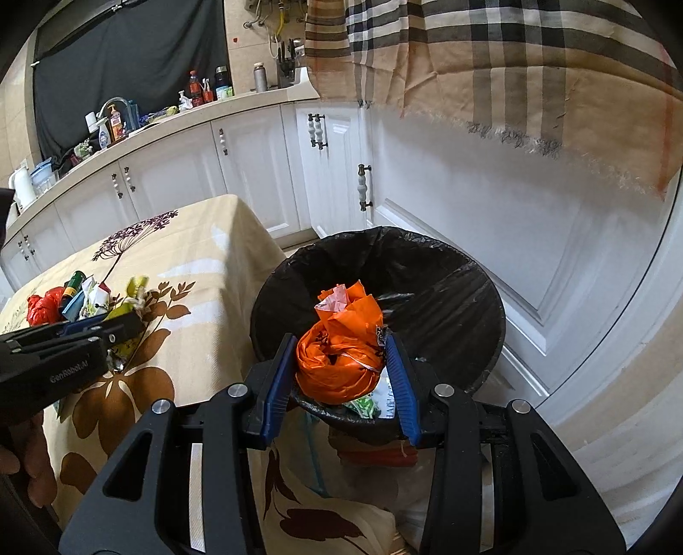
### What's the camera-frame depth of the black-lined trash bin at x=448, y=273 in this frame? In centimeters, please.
32.7 centimeters.

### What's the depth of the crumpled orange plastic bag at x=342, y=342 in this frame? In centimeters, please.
11.6 centimeters.

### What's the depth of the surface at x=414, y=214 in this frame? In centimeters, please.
48.0 centimeters.

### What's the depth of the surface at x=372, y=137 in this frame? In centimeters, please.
51.1 centimeters.

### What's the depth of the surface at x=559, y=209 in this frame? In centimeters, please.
20.7 centimeters.

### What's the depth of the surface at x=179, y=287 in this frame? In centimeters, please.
19.3 centimeters.

